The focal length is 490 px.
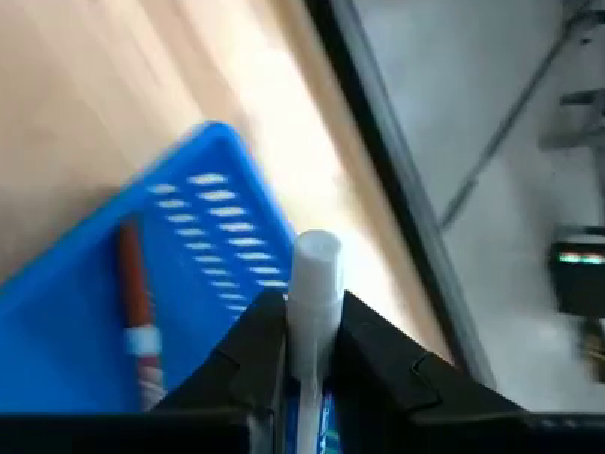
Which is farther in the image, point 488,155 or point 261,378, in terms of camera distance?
point 488,155

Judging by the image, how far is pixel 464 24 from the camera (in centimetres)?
230.1

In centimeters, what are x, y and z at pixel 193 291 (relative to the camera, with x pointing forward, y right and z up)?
(20.5, -4.7, -2.8)

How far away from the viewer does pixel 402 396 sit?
0.063m

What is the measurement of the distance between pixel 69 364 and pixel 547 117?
11.371 feet

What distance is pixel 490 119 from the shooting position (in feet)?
8.349

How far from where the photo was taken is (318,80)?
26.9cm

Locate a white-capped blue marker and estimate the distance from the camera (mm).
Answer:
(312, 279), 84 mm

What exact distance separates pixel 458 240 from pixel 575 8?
2302 mm

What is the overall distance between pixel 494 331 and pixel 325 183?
8.611 ft

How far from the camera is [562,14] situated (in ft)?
10.952

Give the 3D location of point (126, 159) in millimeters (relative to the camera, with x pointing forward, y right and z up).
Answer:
(186, -69, 26)

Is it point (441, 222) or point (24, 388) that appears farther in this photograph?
point (441, 222)

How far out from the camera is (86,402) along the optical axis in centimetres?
17.2

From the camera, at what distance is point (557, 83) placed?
327.6 cm

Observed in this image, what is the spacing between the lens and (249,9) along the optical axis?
23.1 cm

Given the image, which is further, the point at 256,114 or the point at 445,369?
the point at 256,114

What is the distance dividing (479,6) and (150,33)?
2.599 metres

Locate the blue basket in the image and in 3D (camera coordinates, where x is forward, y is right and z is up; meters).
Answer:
(77,346), at (0.170, -0.082, -0.044)
